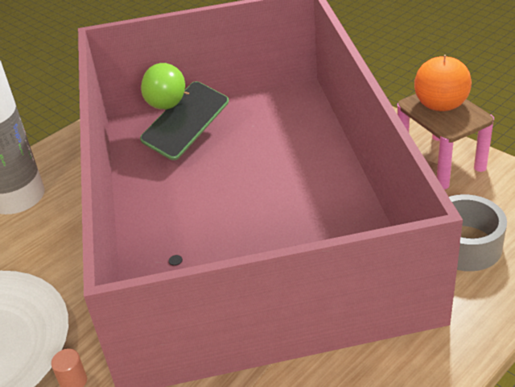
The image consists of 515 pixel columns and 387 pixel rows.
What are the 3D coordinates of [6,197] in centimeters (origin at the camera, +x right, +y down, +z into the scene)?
(-37.4, 0.7, 111.5)

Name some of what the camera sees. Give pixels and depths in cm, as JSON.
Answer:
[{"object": "phone", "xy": [184, 121], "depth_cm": 119.0}]

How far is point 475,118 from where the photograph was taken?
3.482 ft

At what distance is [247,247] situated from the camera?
3.376 feet

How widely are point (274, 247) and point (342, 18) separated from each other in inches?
84.14

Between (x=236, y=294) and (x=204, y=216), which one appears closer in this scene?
(x=236, y=294)

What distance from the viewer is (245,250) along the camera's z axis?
102.5 cm

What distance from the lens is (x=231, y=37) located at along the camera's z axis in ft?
4.142

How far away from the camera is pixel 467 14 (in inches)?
115.32

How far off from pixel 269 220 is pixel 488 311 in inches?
12.69

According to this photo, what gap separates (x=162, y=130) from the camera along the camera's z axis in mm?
1179

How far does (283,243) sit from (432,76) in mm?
309

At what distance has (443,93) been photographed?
3.401 ft

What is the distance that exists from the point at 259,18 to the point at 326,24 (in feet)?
0.404

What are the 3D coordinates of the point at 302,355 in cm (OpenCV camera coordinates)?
(5.2, 19.0, 88.1)

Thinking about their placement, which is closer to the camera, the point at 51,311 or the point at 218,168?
the point at 51,311

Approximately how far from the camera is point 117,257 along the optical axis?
1025mm
